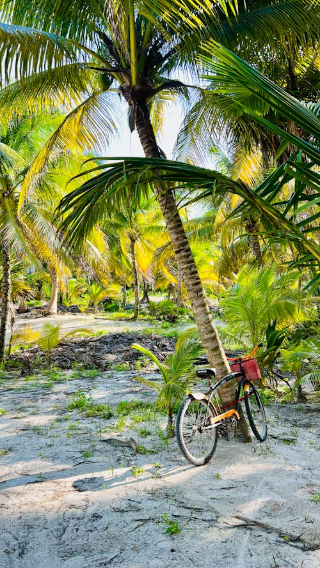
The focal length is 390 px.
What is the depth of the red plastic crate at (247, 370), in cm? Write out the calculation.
Endpoints: (231, 371), (258, 366)
True size: about 29.8 cm
Apparent size = sqrt((258 - 231)^2 + (371 - 366)^2) = 27 px
Distance from the camera = focal length * true size / apparent size = 390 * 29.8 / 27 = 430.4 cm
